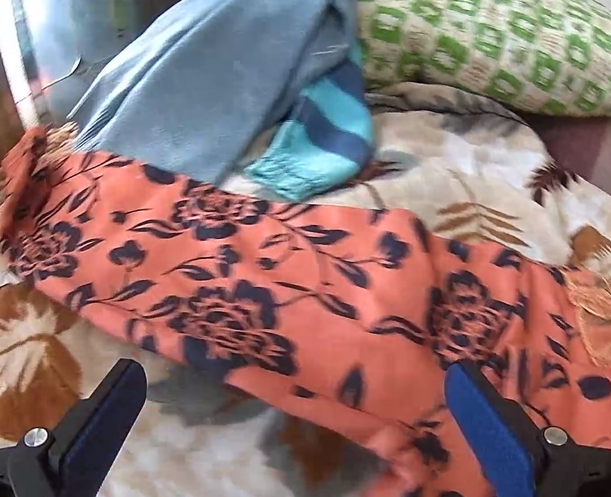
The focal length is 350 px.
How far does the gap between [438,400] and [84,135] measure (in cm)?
39.3

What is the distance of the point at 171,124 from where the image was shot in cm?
29.6

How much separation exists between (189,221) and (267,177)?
0.257 feet

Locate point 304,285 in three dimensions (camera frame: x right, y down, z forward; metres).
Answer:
(-0.001, 0.022, 0.206)

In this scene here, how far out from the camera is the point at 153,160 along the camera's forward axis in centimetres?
27.9

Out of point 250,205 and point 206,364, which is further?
point 250,205

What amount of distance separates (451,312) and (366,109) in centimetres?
23.2

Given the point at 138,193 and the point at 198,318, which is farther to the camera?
the point at 138,193

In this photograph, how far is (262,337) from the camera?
183 millimetres

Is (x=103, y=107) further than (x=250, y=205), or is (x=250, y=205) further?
(x=103, y=107)

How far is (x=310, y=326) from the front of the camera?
0.612 ft

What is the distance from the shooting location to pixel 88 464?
61 millimetres

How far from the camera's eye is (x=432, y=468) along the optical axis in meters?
0.122

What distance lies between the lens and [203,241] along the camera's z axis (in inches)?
9.01

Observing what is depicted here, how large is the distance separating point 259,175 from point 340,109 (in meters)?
0.117

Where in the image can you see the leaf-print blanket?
[10, 360]

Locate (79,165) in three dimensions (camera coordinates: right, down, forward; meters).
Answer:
(-0.196, -0.074, 0.254)

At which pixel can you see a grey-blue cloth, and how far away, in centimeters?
(210, 62), 30.6 centimeters

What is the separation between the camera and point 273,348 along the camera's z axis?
177 mm
